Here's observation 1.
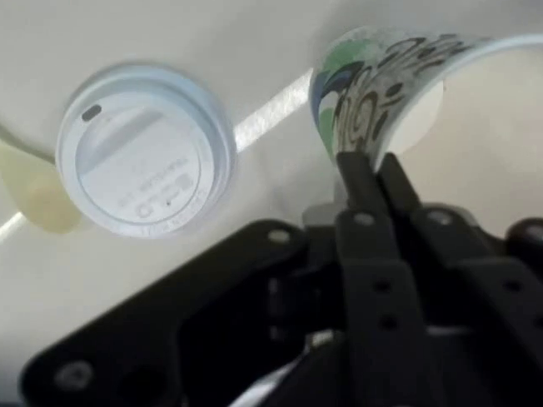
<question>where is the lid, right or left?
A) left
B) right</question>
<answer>A)</answer>
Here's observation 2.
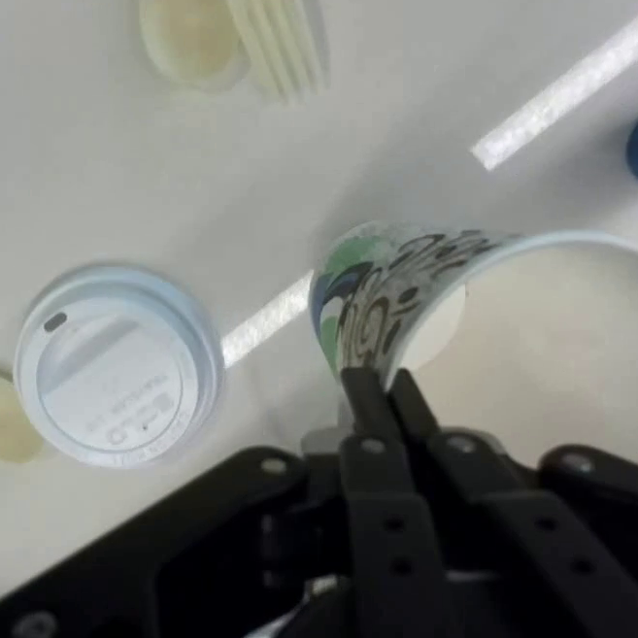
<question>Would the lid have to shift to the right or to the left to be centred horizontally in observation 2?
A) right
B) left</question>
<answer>A)</answer>
